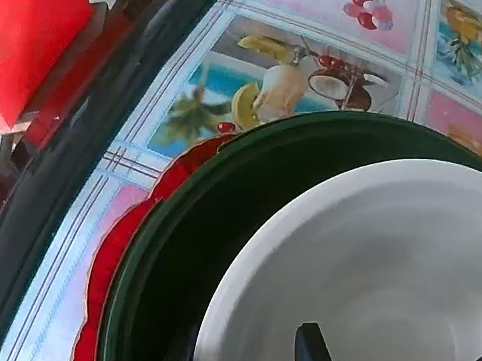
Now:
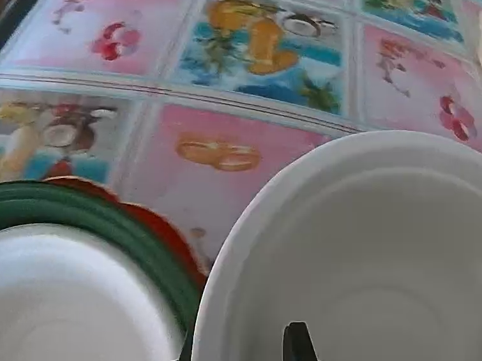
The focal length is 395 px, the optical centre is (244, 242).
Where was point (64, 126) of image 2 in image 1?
[334, 79]
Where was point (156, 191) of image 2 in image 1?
hidden
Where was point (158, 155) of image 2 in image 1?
hidden
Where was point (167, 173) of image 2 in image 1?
hidden
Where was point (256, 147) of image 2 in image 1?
out of view
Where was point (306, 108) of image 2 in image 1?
out of view
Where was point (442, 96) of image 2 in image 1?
out of view
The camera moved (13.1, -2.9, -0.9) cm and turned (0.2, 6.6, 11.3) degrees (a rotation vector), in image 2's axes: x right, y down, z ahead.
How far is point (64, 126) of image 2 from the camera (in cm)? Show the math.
Same point in image 1: (334, 79)
Lens distortion: too large to triangulate
Depth by eye ≈ 24.0 cm
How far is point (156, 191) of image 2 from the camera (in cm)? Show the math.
Same point in image 1: hidden, so can't triangulate
Depth by eye ≈ 23.2 cm
